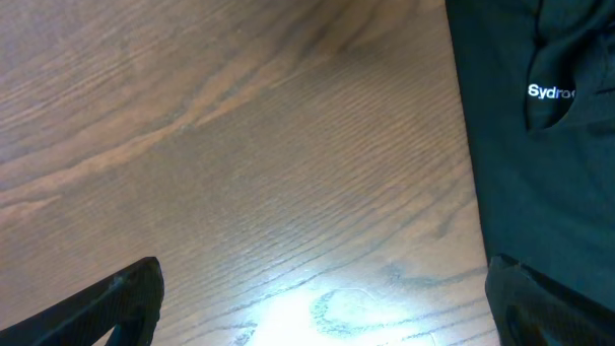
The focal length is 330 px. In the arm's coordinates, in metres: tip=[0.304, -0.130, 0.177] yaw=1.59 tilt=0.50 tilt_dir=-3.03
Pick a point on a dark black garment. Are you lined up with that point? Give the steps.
Dark black garment: at (551, 42)
Where the gripper would land: (334, 218)
Gap right in the image ≈ 0.172 m
Gap up in the image ≈ 0.143 m
Image right, in the arm's axes = (cos(yaw), sin(yaw)) = (cos(1.59), sin(1.59)) = (-0.019, 1.000)
Image up, in the arm's axes = (-sin(yaw), cos(yaw)) = (-1.000, -0.019)
Move = gap right × image right + gap up × image up = 0.172 × (-0.019, 1.000) + 0.143 × (-1.000, -0.019) = (-0.146, 0.169) m
Goal = tip + move = (0.304, -0.130) + (-0.146, 0.169) = (0.158, 0.039) m
Distance to move = √((-0.146)² + 0.169²) = 0.223 m
Lined up (within 0.02 m)? 0.223 ≥ 0.02, so no
